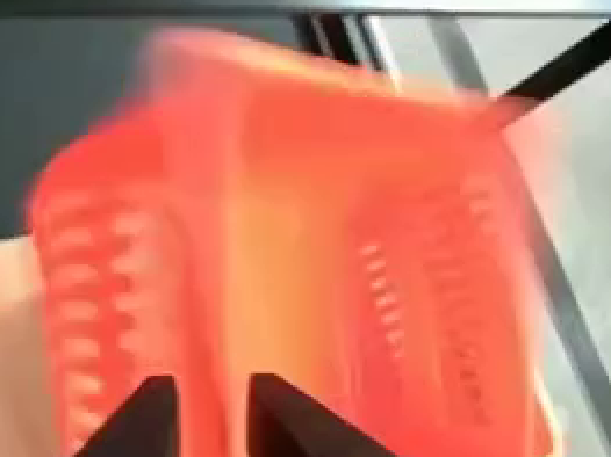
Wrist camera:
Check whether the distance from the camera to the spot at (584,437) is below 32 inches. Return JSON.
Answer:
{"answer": false}
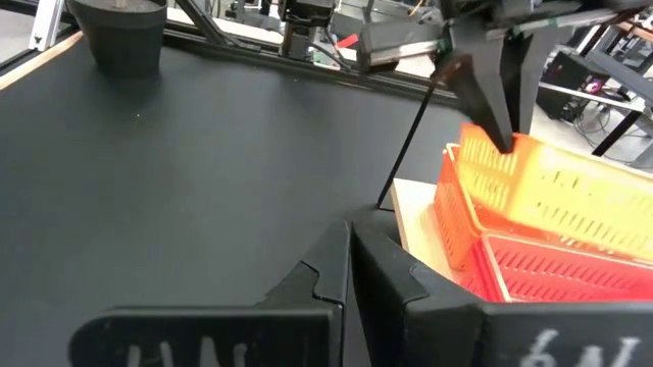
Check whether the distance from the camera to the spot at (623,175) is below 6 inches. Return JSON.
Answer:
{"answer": false}
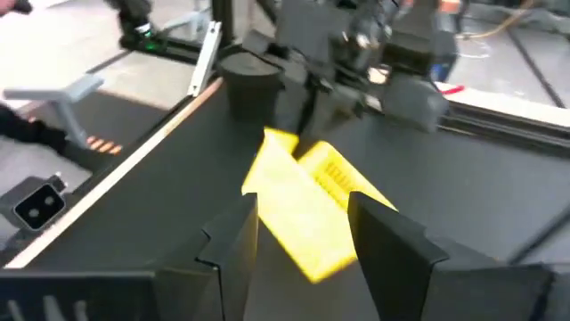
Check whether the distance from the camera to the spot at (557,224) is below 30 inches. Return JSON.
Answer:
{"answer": true}
